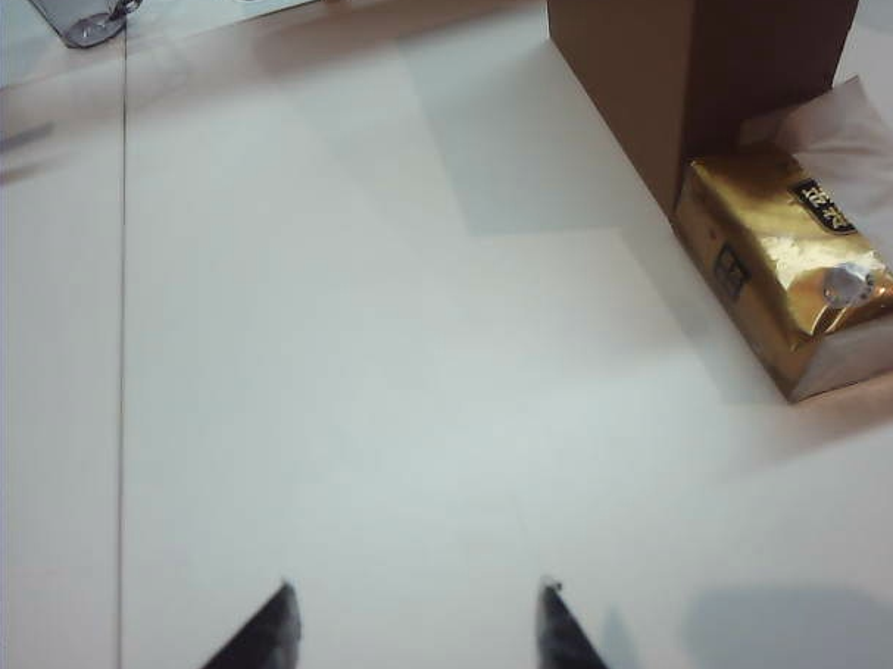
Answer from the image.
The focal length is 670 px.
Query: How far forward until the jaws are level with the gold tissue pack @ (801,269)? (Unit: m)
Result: 0.24 m.
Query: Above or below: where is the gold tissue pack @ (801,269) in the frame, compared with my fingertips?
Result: Above.
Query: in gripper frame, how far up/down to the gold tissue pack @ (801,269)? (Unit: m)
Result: Down 0.05 m.
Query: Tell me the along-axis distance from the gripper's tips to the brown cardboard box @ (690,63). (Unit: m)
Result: 0.30 m.
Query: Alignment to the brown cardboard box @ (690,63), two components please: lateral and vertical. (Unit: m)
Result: Right 0.11 m, up 0.04 m.
